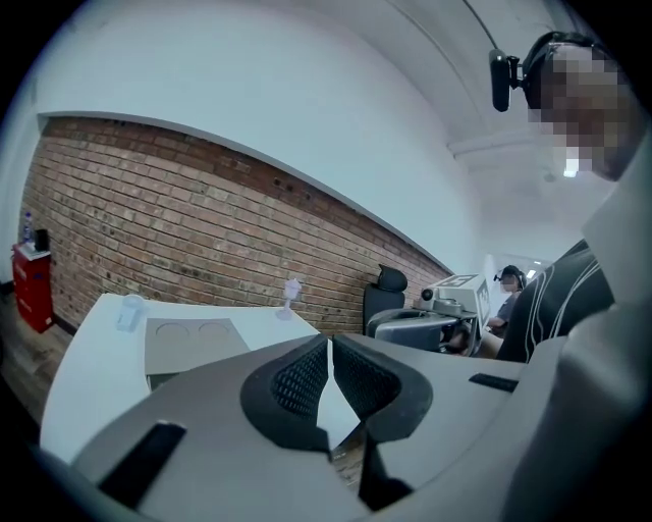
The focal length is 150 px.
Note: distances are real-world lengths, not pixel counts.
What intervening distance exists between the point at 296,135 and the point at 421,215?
3.626 feet

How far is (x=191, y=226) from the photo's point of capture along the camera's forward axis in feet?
1.970

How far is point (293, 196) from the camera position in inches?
31.80

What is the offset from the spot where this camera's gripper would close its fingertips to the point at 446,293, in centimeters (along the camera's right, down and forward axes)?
(16.9, -0.5, 8.0)

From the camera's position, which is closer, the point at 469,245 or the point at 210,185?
the point at 210,185

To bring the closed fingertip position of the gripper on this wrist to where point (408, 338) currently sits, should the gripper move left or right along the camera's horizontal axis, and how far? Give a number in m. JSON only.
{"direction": "right", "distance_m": 0.074}

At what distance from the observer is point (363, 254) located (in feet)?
3.583

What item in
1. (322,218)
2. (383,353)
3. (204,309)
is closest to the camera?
(383,353)

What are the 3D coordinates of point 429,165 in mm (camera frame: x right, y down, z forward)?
(948, -873, 1130)

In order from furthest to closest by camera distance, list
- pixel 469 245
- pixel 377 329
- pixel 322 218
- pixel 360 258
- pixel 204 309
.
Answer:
1. pixel 469 245
2. pixel 360 258
3. pixel 322 218
4. pixel 204 309
5. pixel 377 329

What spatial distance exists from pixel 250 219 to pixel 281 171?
1.022ft

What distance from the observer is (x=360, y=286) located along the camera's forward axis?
1131 mm

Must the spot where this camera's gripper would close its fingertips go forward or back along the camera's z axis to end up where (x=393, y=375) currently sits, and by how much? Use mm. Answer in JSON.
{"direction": "back", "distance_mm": 57}

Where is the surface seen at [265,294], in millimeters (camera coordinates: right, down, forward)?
(-344, 191, 826)

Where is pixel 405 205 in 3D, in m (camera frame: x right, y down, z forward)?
(0.597, -0.413, 1.045)

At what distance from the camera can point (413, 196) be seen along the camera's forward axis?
1.070 meters

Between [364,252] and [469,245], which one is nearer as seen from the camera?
[364,252]

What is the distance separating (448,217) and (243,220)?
1917mm

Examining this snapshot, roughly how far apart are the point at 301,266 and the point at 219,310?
49.2cm

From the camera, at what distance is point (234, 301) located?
75.2 cm

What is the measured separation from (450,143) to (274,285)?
2378mm

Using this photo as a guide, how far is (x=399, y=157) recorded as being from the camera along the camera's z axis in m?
0.948

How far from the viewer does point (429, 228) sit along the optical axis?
1241 millimetres

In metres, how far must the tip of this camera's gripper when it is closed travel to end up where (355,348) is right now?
0.026

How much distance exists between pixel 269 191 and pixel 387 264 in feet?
3.360

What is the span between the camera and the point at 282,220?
806mm
